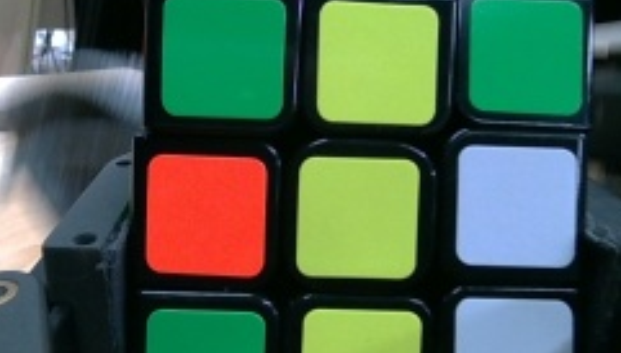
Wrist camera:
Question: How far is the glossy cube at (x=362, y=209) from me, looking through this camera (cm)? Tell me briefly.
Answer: Seen from the camera, the glossy cube at (x=362, y=209) lies at a depth of 7 cm.

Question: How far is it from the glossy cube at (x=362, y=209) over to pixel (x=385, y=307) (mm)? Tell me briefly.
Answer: The distance from the glossy cube at (x=362, y=209) to pixel (x=385, y=307) is 13 mm.

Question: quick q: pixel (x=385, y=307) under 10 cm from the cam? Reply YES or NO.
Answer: YES

